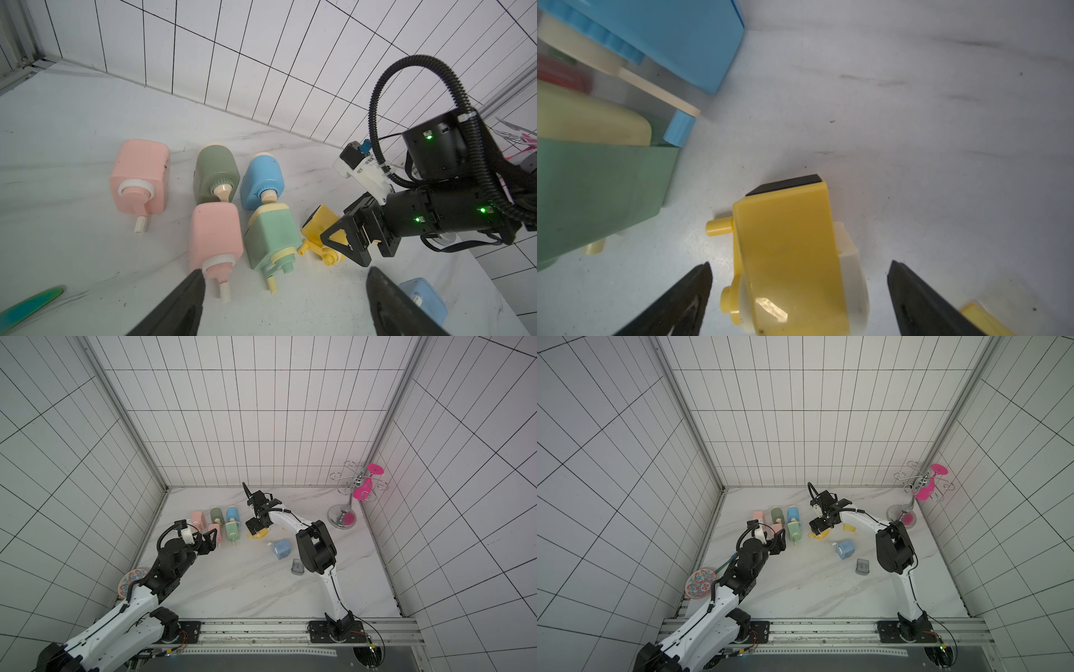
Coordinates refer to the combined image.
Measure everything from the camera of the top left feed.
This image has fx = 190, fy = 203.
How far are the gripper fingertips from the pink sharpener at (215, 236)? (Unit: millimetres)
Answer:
Roughly 137 millimetres.
